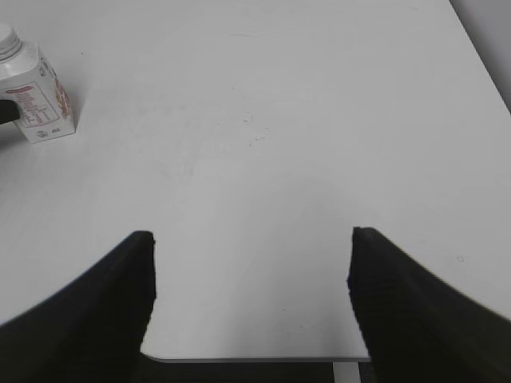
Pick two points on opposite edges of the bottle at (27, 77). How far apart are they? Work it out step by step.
Actual size ≈ 12.1 cm
Edge pixels: (11, 27), (48, 139)
Apparent size = √((48 − 11)² + (139 − 27)²) = 118 px
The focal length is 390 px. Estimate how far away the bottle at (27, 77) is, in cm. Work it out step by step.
Depth = focal length × actual size / apparent size = 390 × 12.1 / 118 = 40.0 cm
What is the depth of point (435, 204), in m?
0.398
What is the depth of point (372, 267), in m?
0.101
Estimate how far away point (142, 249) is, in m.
0.107
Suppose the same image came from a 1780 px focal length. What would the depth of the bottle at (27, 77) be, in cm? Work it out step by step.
Depth = focal length × actual size / apparent size = 1780 × 12.1 / 118 = 182.5 cm
